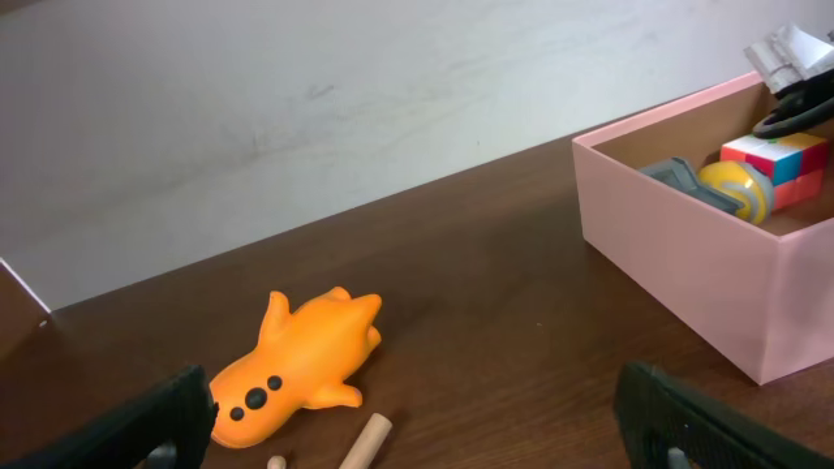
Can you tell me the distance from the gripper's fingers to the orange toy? 9.1 in
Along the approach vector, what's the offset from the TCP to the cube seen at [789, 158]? 9.9 in
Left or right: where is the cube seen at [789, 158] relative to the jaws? right
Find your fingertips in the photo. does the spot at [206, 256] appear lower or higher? higher
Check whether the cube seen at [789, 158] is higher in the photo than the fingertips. yes
